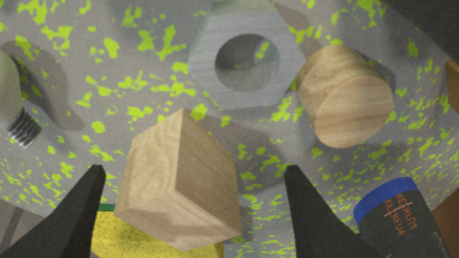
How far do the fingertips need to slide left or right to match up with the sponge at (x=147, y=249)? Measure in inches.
For the sponge at (x=147, y=249): 1.5 in left.
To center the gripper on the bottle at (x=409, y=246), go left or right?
Right, no doubt.
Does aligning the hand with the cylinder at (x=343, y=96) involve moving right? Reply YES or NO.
YES
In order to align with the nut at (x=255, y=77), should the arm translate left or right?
The answer is right.
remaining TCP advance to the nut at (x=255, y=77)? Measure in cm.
1.9 cm.
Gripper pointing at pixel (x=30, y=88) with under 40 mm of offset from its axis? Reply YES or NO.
NO
